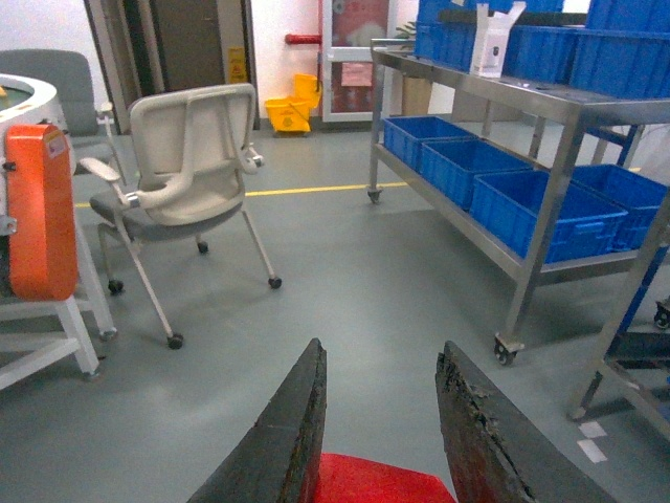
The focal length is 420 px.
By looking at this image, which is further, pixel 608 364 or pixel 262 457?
pixel 608 364

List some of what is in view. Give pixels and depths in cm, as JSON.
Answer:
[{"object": "small red plastic block", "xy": [372, 484], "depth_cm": 9.5}]

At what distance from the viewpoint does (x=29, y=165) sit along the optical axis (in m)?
1.00

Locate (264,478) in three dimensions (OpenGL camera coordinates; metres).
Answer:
(-0.011, -0.032, -0.062)

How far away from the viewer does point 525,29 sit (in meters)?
1.48

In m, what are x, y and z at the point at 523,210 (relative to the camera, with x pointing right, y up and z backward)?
(0.592, 0.169, -1.341)

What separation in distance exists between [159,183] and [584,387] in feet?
4.63

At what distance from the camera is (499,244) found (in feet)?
4.76

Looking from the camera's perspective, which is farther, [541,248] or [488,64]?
[488,64]

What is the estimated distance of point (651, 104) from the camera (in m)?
1.08

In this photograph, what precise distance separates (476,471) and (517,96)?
54.98 inches

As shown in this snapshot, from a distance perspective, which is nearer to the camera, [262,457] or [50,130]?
[262,457]

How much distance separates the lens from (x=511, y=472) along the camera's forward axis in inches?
2.56

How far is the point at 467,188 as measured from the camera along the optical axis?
1.65 m

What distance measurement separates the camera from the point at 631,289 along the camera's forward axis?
1.04 m

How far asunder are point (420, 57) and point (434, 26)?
0.21 meters

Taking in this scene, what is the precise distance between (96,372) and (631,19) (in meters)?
1.98

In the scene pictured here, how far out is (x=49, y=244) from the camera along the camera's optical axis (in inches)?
40.73
